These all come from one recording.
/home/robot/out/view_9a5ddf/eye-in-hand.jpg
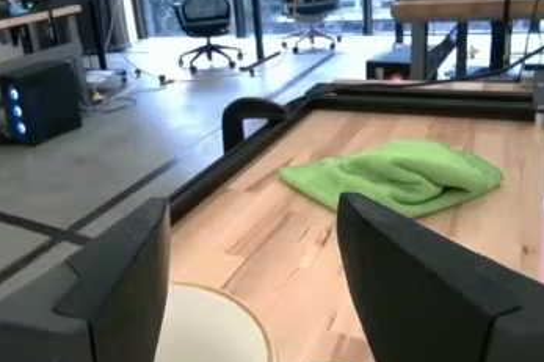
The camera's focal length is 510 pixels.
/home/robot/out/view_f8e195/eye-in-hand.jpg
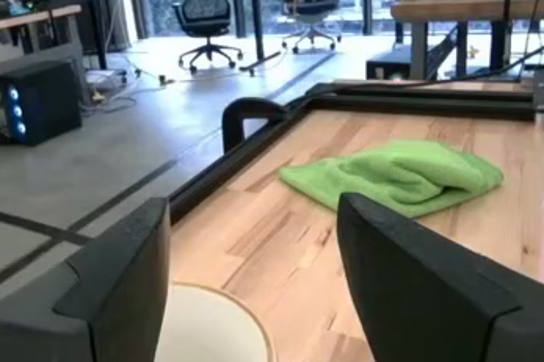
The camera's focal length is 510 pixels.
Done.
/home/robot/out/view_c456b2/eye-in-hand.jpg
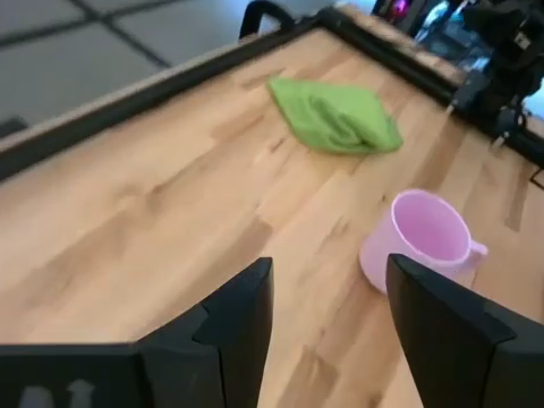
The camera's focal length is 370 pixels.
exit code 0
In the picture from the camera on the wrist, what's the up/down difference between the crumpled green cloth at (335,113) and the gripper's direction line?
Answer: Up by 6 millimetres
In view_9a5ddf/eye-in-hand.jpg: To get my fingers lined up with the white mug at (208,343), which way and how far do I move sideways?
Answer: Left by 9 millimetres
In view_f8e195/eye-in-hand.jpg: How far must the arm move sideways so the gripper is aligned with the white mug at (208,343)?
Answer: Left by 9 millimetres
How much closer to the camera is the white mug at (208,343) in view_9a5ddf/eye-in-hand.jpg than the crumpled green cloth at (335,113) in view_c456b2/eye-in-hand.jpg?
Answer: 298 millimetres
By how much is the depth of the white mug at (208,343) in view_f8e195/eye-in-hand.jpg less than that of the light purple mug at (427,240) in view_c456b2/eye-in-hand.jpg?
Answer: 203 millimetres
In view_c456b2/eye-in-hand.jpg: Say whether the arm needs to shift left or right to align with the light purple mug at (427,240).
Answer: Right
